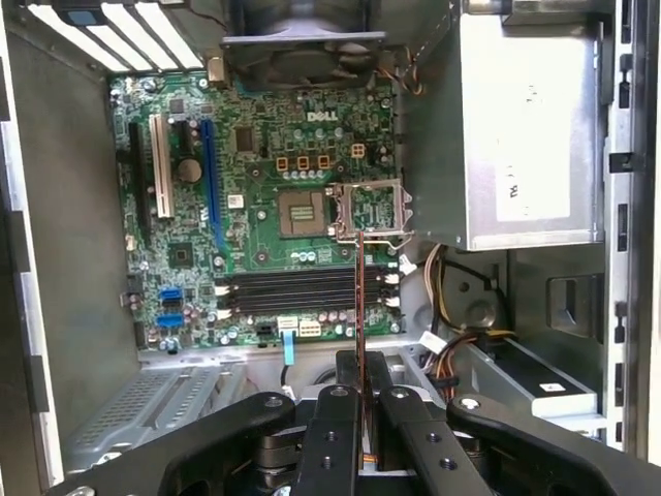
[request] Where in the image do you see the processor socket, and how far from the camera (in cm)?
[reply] (368, 206), 37.0 centimeters
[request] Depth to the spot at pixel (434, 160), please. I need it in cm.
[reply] 28.3 centimeters
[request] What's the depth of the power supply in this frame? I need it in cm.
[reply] 22.8 centimeters
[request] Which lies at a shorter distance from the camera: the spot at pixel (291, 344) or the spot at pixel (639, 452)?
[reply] The spot at pixel (639, 452)
